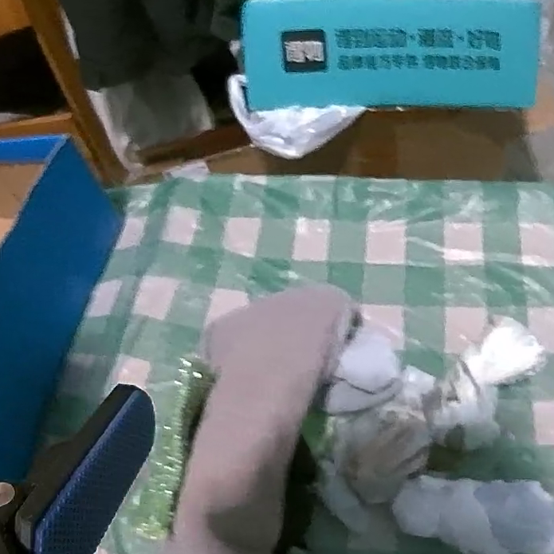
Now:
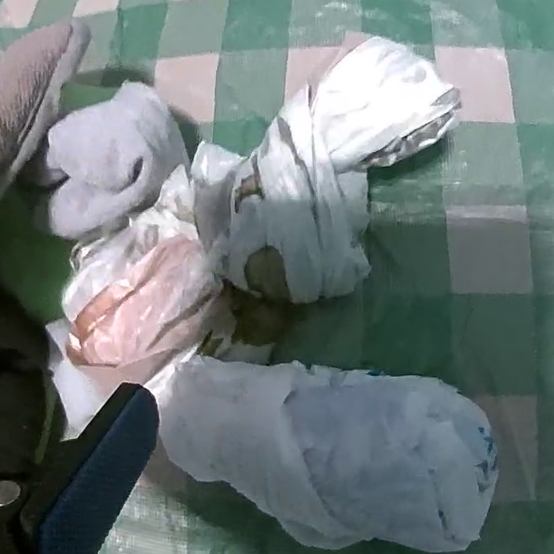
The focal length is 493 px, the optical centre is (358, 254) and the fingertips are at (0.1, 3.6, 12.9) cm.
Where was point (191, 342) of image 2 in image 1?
[417, 469]
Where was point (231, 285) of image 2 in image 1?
[435, 442]
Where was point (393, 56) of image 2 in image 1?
[518, 332]
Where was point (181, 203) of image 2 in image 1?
[414, 402]
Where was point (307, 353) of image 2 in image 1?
[468, 473]
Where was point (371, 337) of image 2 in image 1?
[497, 466]
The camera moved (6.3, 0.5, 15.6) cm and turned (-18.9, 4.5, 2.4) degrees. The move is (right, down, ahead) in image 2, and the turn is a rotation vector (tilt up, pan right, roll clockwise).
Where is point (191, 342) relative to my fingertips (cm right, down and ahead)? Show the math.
In image 1: (417, 469)
Lens distortion: too large to triangulate
Estimated depth ≈ 13.5 cm
Right of the camera ≈ -4.8 cm
Down from the camera ≈ 2.5 cm
From the fingertips = (right, down, depth) - fingertips = (-4.8, 2.5, 13.5) - (0.1, 3.6, 12.9) = (-4.9, -1.1, 0.6) cm
Between the fingers? maybe
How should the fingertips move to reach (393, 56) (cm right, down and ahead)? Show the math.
In image 1: (518, 332)
Lens distortion: too large to triangulate
Estimated depth ≈ 13.4 cm
Right of the camera ≈ 1.0 cm
Down from the camera ≈ -5.7 cm
From the fingertips = (right, down, depth) - fingertips = (1.0, -5.7, 13.4) - (0.1, 3.6, 12.9) = (0.9, -9.3, 0.5) cm
Between the fingers? no
